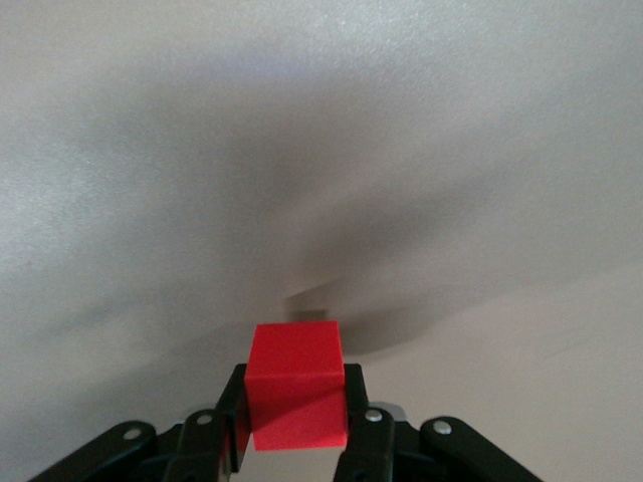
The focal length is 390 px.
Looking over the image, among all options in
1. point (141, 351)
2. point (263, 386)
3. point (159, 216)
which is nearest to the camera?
point (263, 386)

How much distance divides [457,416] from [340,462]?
143 millimetres

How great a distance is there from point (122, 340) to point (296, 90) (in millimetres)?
141

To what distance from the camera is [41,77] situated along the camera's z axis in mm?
140

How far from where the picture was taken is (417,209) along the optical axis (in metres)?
0.16

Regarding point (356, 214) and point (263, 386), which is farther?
point (356, 214)

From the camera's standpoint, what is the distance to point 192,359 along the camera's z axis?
0.19 metres

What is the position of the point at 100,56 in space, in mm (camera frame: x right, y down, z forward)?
(-80, -66, 137)

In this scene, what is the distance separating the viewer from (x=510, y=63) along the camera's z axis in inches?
5.53

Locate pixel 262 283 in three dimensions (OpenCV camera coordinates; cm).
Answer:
(-2.7, 1.8, 17.5)

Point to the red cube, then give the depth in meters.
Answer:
[296, 386], 0.136 meters

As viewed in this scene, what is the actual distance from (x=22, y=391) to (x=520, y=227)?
9.96 inches

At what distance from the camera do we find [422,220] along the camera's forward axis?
0.536 feet

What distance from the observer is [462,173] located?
0.512 feet

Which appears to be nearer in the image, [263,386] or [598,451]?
[263,386]

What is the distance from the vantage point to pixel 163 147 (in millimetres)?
150

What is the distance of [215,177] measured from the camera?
0.15m

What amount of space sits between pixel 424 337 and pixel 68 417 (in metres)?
0.19
